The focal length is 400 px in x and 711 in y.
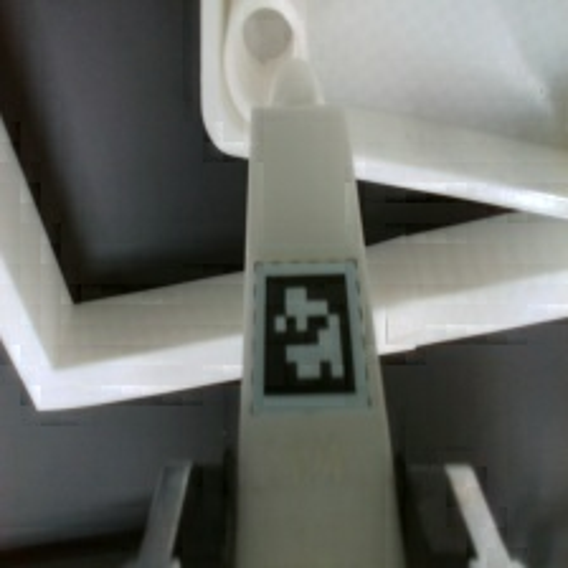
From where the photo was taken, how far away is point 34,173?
210 mm

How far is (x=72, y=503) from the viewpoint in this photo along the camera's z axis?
33.5 cm

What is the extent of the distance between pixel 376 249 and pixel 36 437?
259 mm

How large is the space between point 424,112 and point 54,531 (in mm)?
357

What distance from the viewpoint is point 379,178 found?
18.0 cm

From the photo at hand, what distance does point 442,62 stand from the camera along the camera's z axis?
7.41 inches

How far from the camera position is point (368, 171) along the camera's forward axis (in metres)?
0.179

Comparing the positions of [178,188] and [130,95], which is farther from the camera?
[178,188]

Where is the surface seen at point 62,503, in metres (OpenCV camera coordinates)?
(-0.188, 0.105, 0.335)

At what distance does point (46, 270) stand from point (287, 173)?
0.604 feet

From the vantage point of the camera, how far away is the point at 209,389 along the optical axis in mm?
281

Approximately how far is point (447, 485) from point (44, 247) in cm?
22.3

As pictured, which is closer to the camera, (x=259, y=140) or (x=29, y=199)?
(x=259, y=140)

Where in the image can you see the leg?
[310,305]

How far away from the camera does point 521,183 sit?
0.608 ft

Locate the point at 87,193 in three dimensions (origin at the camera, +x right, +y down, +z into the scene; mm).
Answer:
(-108, -26, 216)

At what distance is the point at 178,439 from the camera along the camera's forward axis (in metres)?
0.303

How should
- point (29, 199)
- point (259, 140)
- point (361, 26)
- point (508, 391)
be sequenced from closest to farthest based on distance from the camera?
point (259, 140) → point (361, 26) → point (29, 199) → point (508, 391)
